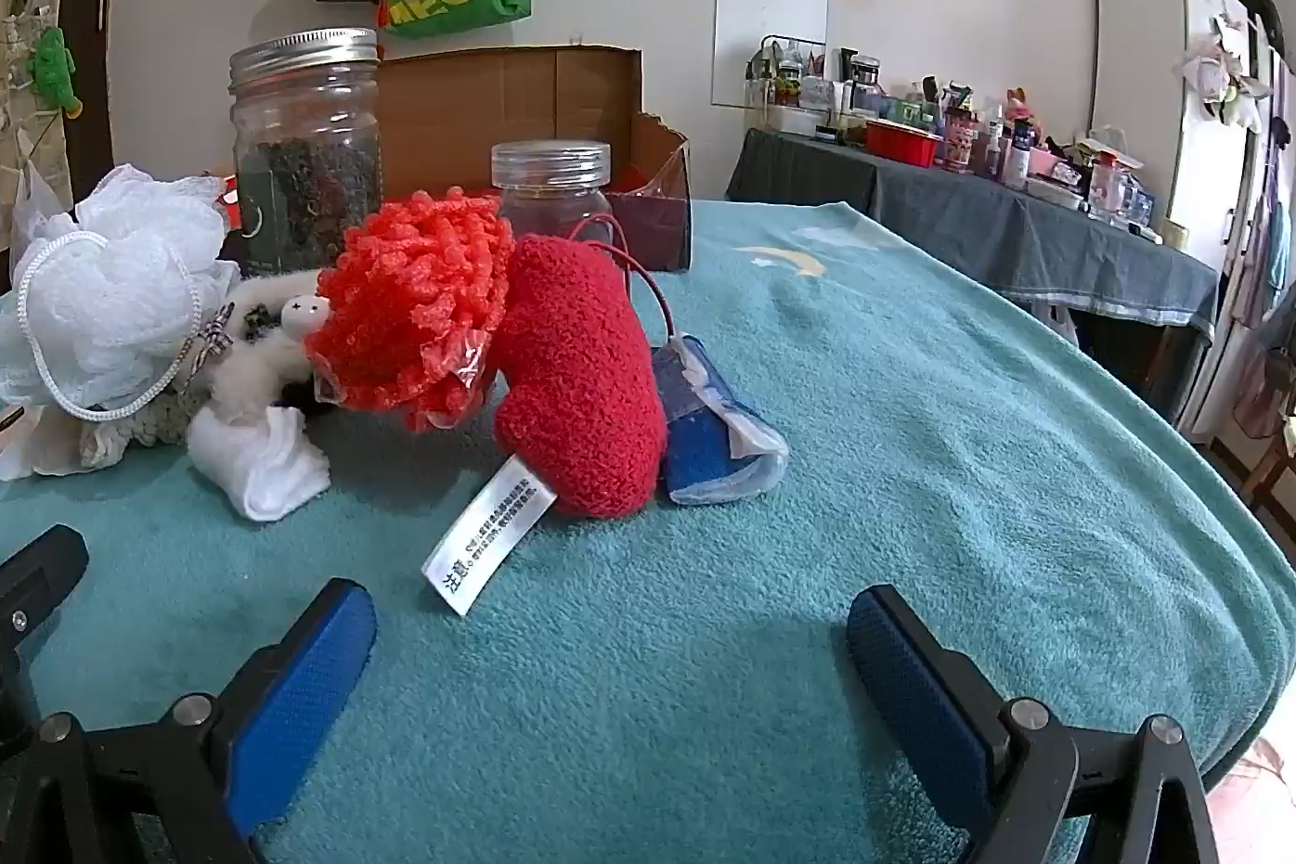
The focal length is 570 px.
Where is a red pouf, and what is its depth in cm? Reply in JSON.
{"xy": [585, 419], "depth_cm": 12.5}
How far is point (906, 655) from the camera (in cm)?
8.0
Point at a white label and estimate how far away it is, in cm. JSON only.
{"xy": [512, 502], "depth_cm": 12.3}
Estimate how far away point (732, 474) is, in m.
0.14
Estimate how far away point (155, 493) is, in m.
0.13
